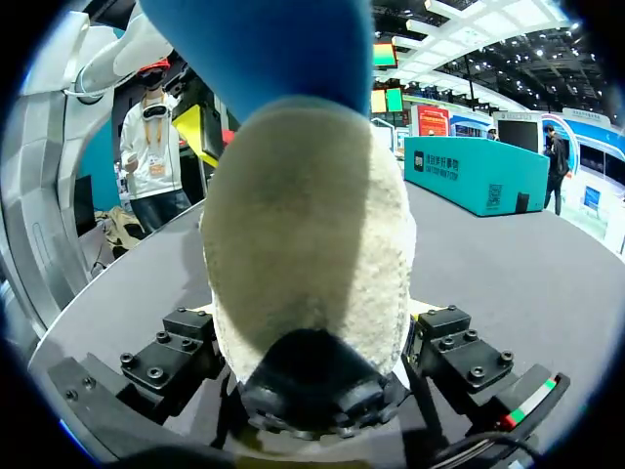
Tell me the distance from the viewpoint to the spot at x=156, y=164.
92 cm
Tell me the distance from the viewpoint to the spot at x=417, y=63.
513 cm
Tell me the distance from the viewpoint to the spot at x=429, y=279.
16 cm
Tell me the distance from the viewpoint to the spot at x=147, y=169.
89 cm
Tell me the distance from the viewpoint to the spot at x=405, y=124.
601 cm
